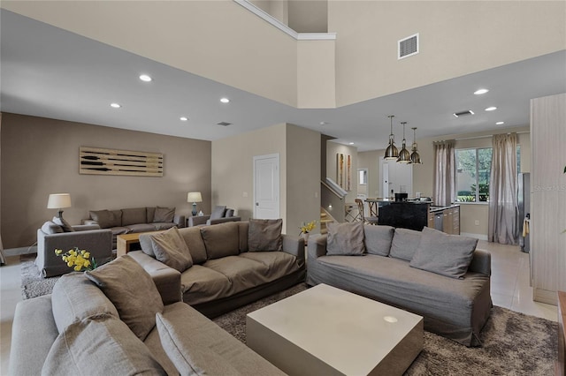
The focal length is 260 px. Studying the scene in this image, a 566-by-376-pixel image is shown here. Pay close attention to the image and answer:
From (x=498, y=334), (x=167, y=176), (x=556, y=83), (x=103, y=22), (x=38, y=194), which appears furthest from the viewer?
(x=167, y=176)

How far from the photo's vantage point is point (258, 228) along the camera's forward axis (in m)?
3.74

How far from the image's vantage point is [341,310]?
7.00ft

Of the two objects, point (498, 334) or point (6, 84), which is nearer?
point (498, 334)

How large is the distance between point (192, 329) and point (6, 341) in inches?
80.3

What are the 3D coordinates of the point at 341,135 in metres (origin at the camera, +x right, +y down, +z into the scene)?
(1.66, -1.49, 7.41)

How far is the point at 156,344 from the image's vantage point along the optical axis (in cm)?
146

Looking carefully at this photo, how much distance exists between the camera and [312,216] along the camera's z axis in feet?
21.8

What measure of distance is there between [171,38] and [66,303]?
10.6ft

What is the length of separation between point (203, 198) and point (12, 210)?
13.4ft

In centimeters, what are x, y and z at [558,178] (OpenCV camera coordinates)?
(330, -11, 314)

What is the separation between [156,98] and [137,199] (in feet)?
11.0

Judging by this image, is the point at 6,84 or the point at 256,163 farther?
the point at 256,163

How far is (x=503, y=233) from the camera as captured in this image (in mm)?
6262

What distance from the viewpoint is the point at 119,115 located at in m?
5.41

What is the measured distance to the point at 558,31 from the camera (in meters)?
2.88

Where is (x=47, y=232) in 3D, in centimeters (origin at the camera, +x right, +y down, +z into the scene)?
(-366, 69, 407)

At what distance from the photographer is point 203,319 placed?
70.9 inches

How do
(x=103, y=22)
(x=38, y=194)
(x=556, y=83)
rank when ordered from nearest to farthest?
(x=103, y=22)
(x=556, y=83)
(x=38, y=194)

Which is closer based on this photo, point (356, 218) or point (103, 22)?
point (103, 22)

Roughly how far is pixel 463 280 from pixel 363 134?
535 centimetres

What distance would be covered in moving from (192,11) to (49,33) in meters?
1.65

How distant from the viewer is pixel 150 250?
2748 millimetres
